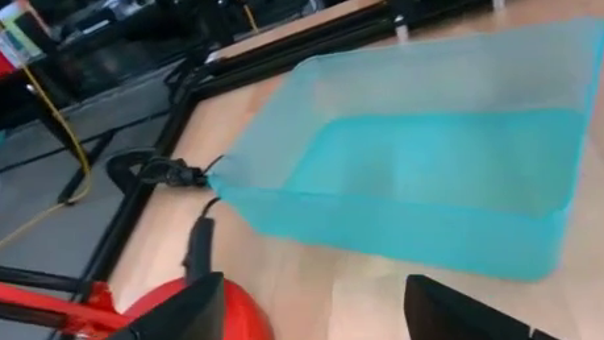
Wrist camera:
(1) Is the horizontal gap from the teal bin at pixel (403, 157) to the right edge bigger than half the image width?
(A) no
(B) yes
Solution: (A)
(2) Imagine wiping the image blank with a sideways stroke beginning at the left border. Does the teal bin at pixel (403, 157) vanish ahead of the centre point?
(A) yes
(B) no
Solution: (B)
